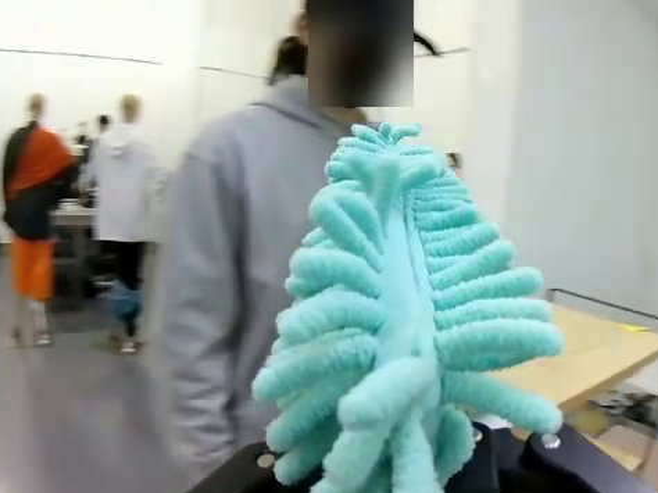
Operator: I want to know how far the shelf located at (604, 354) is from the spot at (108, 450). Report lengths in centimetres. Format: JSON
Robot: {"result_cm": 219.9}
Operator: I want to know how far the duster located at (401, 347) is from the grey hoodie located at (233, 292). Report lengths in centimetres. Format: JSON
Robot: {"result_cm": 65.6}
Operator: I want to know how far the spot at (522, 29) is from the spot at (265, 254). Report lengths in centimetres. Format: JSON
Robot: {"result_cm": 167.6}
